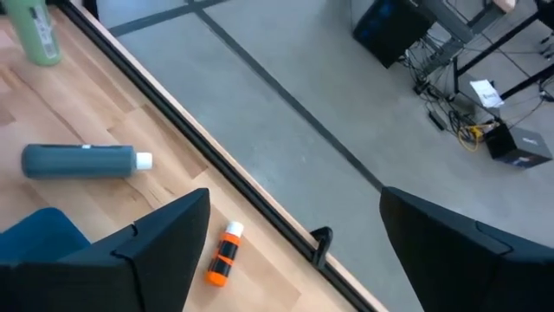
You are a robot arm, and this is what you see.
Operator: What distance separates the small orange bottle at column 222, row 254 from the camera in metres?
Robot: 0.437 m
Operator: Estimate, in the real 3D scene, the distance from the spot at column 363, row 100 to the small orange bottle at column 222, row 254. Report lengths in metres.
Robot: 2.041 m
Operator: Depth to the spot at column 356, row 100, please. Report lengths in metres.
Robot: 2.201 m
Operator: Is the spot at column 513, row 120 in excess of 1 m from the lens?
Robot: yes
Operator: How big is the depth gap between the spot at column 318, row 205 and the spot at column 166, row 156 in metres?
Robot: 1.114 m
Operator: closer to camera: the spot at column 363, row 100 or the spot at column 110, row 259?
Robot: the spot at column 110, row 259
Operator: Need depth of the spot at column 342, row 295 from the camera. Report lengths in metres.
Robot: 0.515 m
